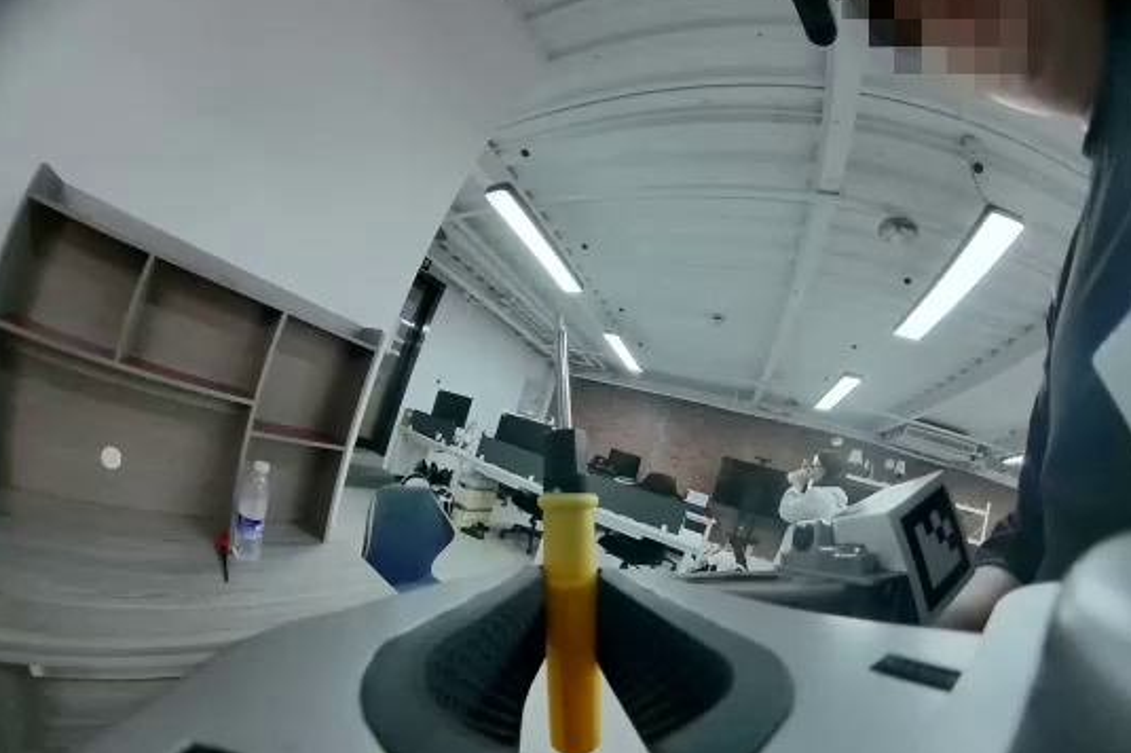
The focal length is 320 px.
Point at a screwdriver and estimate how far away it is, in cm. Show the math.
Location: (565, 502)
Edge pixels: (544, 537), (595, 536)
Size in pixels = sqrt((595 - 544)^2 + (537 - 536)^2) = 51 px
Physical size ≈ 1.8 cm
Distance from the camera = focal length * physical size / size in pixels = 320 * 1.8 / 51 = 11.3 cm
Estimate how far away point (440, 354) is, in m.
3.979
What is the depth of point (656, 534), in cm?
223.8
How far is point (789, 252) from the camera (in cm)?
181.0
